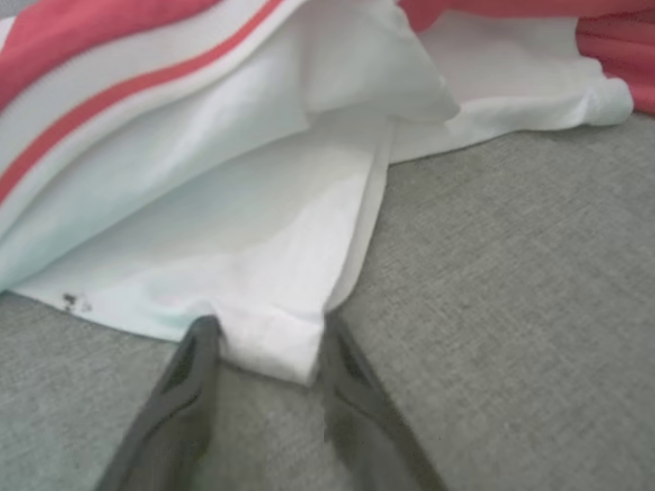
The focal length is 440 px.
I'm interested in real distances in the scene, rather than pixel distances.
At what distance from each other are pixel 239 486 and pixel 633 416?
0.080 metres

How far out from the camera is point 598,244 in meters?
0.127

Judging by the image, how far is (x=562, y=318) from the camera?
0.109 m

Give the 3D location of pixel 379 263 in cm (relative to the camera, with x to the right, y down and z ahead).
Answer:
(1.3, 0.5, 11.5)

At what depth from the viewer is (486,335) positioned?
101 millimetres

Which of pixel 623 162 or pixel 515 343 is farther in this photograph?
pixel 623 162

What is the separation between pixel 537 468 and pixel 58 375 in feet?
0.327

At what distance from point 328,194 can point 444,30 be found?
0.076m

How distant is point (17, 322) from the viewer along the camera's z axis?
97 millimetres

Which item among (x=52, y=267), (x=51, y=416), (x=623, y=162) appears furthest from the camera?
(x=623, y=162)

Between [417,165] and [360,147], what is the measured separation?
21 millimetres

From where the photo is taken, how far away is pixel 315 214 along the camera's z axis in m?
0.123

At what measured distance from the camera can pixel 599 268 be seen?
0.397 feet

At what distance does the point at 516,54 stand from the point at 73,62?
0.140 m

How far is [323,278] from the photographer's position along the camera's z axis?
0.358 ft

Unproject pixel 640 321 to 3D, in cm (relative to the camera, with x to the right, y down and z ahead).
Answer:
(7.3, 1.8, 11.0)

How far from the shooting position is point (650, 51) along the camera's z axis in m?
0.174

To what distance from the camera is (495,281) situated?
111 millimetres

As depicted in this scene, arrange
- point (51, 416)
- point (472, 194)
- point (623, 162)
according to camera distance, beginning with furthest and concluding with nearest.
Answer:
point (623, 162)
point (472, 194)
point (51, 416)

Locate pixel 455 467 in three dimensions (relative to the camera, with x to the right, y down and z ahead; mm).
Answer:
(24, 41, 81)

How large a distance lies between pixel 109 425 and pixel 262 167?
0.077 metres

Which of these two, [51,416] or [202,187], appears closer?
[51,416]

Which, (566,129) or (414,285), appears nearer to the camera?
(414,285)
